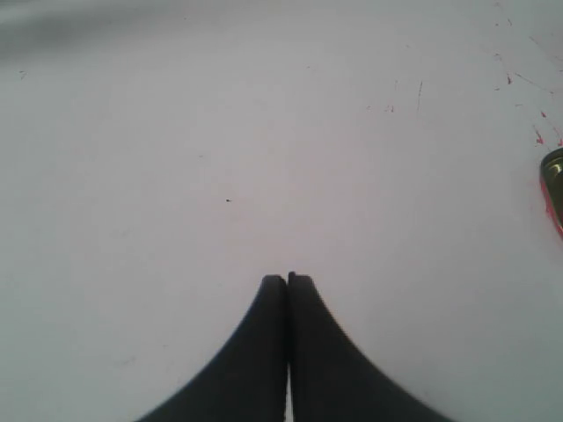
The z-distance from the camera to the surface at x=165, y=204 is 0.288 meters.
The camera sees the surface at x=355, y=361 at a depth of 0.076 meters.
From the lens, the surface at x=274, y=203 is about 0.278 meters away.
From the lens, the surface at x=170, y=381 is about 0.212 meters away.
Comparing how far the surface at x=274, y=291 and the surface at x=173, y=186 are from the camera, the farther is the surface at x=173, y=186.
Straight-line distance, the surface at x=165, y=204 to the surface at x=173, y=186: 0.015 meters.
The estimated depth of the surface at x=19, y=323 from the camera is 0.242 meters.
distance from the surface at x=274, y=291 to the surface at x=274, y=203 is roughly 0.176 meters
